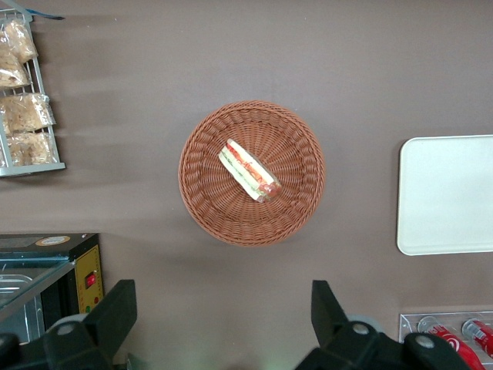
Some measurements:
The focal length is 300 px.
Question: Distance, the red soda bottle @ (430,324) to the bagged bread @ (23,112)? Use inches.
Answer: About 37.7 in

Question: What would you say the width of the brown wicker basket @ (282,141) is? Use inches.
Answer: About 10.9 in

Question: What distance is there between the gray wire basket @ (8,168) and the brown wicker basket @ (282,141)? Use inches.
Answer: About 18.8 in

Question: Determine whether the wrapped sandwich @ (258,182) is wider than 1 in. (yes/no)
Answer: Yes

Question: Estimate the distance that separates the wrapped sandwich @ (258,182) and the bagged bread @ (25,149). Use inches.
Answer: About 17.1 in

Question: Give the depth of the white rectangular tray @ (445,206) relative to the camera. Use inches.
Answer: About 25.2 in

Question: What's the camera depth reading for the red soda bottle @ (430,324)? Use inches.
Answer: About 27.0 in

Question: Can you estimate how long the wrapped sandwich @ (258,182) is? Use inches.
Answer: About 5.3 in

